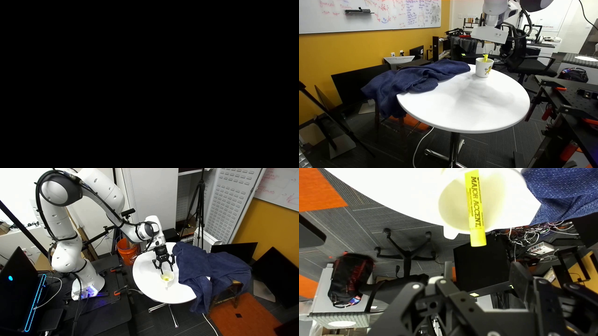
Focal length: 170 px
closer: point x=537, y=292 or the yellow highlighter near x=475, y=207: point x=537, y=292
lens-to-point x=572, y=205 distance: 30.7 centimetres
point x=476, y=223 observed depth: 18.7 centimetres
which nearer point x=468, y=270 vs point x=459, y=299: point x=459, y=299
